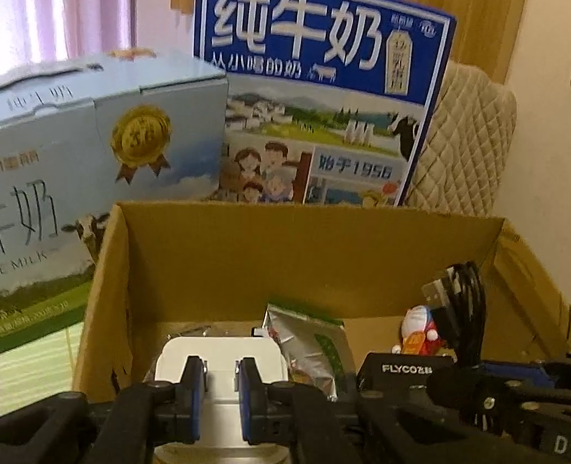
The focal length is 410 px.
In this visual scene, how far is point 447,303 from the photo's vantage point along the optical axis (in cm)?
17.5

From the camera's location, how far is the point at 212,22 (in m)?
0.307

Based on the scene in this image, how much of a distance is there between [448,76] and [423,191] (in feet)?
0.580

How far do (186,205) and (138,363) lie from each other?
137mm

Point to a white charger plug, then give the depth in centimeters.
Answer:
[219, 412], 13.0 centimeters

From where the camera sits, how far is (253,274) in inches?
12.58

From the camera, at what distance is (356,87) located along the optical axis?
344mm

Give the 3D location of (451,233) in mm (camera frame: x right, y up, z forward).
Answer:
(143, 1, 329)

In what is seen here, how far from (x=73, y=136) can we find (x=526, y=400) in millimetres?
280

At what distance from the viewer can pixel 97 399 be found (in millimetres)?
169

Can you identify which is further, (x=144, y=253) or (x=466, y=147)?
(x=466, y=147)

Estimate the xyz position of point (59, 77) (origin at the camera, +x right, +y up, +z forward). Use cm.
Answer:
(-15.8, 11.6, 24.8)

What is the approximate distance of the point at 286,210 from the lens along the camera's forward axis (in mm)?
286

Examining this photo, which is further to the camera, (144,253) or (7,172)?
(144,253)

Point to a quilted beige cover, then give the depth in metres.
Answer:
(471,138), 0.635 metres

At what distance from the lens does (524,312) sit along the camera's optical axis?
301 millimetres

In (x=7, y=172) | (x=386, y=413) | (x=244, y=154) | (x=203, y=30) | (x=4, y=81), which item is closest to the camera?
(x=386, y=413)

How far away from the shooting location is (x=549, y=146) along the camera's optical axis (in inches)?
26.17

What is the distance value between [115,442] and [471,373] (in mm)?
157
